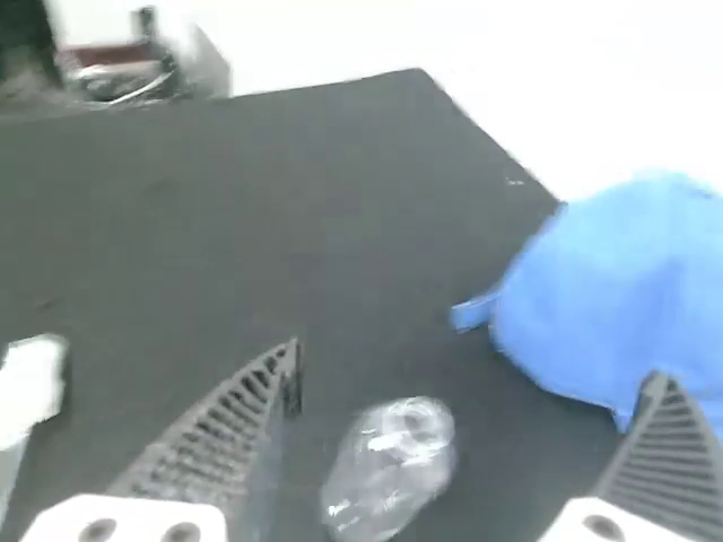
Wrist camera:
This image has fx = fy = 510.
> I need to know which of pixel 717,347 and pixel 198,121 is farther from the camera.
Pixel 198,121
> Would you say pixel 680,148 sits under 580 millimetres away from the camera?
Yes
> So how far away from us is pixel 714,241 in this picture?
242 millimetres
